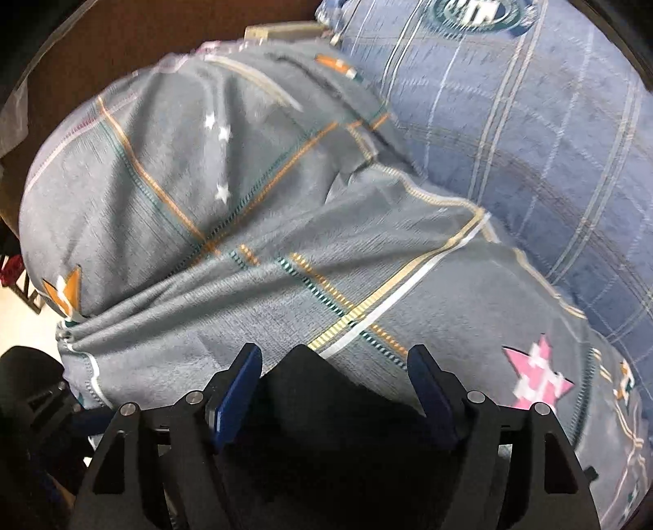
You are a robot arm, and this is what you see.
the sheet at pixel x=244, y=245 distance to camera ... 185 mm.
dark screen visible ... No.
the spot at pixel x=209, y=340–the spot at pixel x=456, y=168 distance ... 319 mm.
